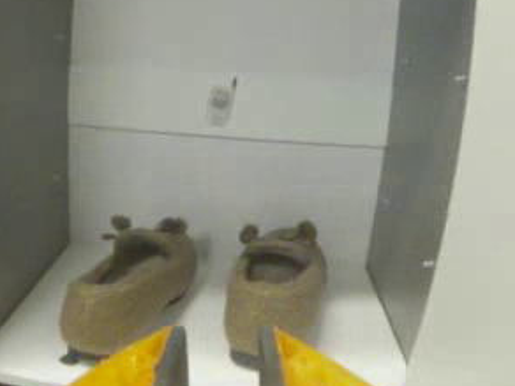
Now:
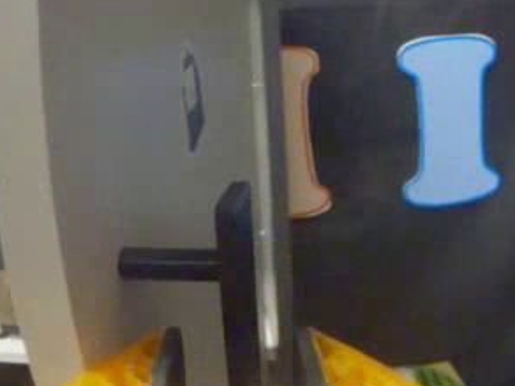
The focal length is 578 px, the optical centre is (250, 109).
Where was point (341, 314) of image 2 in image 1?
hidden
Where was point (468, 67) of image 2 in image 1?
out of view
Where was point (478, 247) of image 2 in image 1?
out of view
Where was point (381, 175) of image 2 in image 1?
hidden
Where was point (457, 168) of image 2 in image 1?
out of view
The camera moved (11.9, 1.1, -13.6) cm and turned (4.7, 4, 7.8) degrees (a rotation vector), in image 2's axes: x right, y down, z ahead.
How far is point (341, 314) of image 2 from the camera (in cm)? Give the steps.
Same point in image 1: hidden, so can't triangulate
Depth ≈ 96.6 cm
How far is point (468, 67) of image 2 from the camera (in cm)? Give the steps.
Same point in image 1: out of view, so can't triangulate
Depth ≈ 86.2 cm
